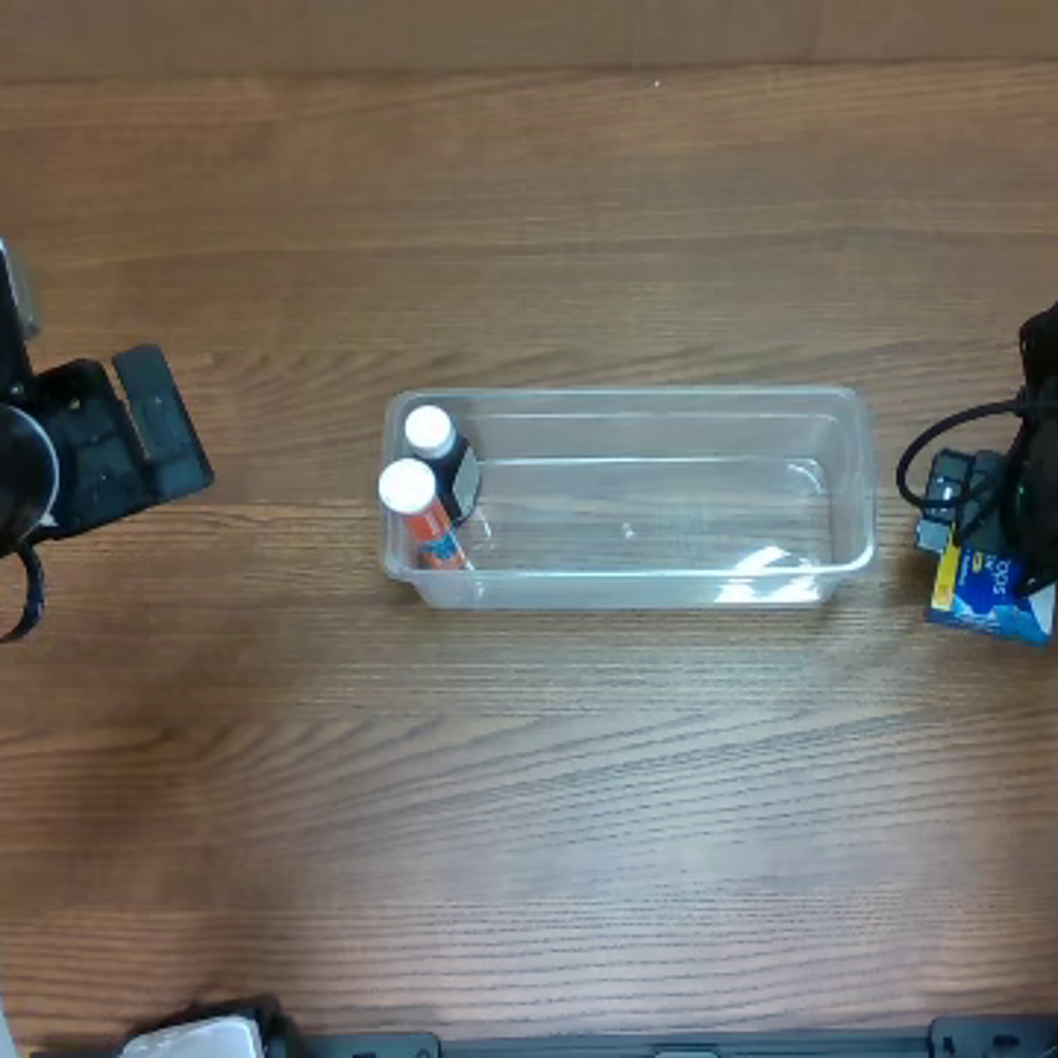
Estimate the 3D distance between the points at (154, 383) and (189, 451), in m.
0.035
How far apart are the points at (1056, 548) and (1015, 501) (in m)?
0.037
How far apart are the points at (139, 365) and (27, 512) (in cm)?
9.4
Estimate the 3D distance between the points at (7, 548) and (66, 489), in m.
0.041
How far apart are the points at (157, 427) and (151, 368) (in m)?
0.027
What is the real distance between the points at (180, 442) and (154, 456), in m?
0.013
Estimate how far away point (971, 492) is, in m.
0.847
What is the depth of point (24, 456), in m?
0.516
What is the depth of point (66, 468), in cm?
55.3
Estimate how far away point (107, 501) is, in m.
0.567
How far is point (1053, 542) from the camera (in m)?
0.798
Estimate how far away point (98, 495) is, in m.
0.566
